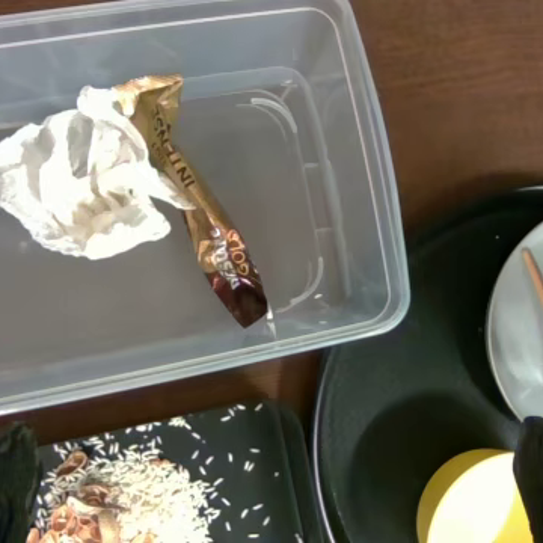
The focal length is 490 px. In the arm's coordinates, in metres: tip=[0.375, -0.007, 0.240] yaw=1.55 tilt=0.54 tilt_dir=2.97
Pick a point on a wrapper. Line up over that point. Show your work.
Wrapper: at (148, 95)
Spot straight below the gripper: (253, 363)
Error right in the image: about -0.064 m
Error up in the image: about 0.155 m
Image right, in the arm's axes = (cos(yaw), sin(yaw)) = (cos(1.55), sin(1.55)) = (0.021, 1.000)
Image up, in the arm's axes = (-sin(yaw), cos(yaw)) = (-1.000, 0.021)
Move = error right * image right + error up * image up = -0.064 * (0.021, 1.000) + 0.155 * (-1.000, 0.021) = (-0.156, -0.061) m
Target = tip + move = (0.375, -0.007) + (-0.156, -0.061) = (0.219, -0.068) m
Distance to move = sqrt((-0.156)^2 + (-0.061)^2) = 0.168 m
Lined up before the move (within 0.02 m)? 0.168 >= 0.02, so no
